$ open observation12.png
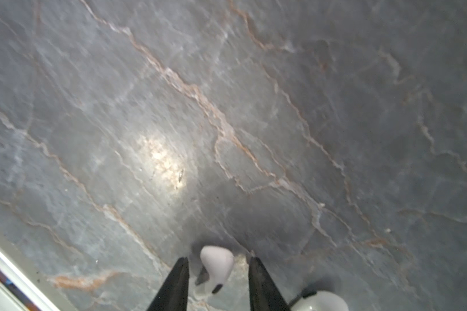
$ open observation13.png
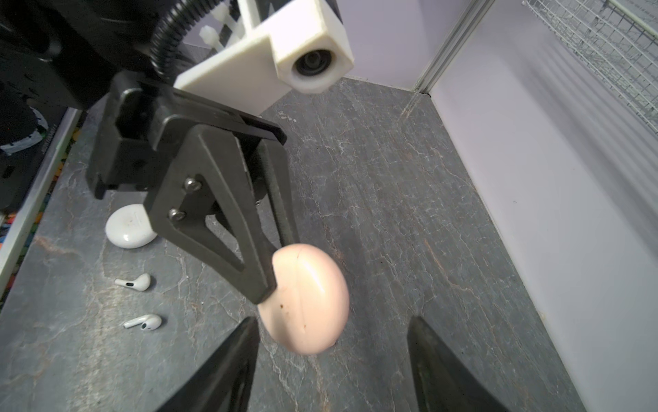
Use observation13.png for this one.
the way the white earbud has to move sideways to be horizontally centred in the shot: right.
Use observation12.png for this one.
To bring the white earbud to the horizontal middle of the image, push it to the left.
